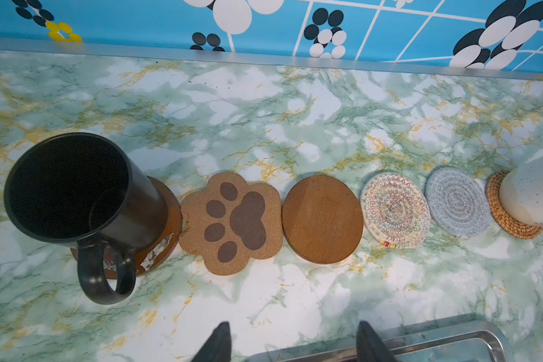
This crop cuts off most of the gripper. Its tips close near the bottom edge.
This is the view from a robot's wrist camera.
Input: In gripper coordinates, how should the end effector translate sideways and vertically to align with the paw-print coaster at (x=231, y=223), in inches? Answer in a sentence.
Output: It's 2.8 in left and 2.8 in down in the gripper's frame.
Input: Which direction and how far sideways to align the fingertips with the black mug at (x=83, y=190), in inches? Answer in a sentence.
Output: The side-to-side move that centers the gripper on the black mug at (x=83, y=190) is 7.9 in left.
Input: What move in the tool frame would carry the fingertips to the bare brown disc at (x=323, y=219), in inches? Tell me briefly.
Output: Move 1.7 in right, 3.0 in down and 8.1 in forward.
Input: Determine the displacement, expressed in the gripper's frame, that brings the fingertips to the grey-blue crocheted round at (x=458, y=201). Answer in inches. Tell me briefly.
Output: Shift 10.1 in right, 3.2 in down and 10.2 in forward.
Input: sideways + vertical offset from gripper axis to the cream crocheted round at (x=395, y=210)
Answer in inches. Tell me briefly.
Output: You'd move 5.9 in right and 3.2 in down.
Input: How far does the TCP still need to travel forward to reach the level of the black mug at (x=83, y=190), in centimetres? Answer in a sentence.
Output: The remaining forward travel before the fingers are even with the black mug at (x=83, y=190) is 15.0 cm.
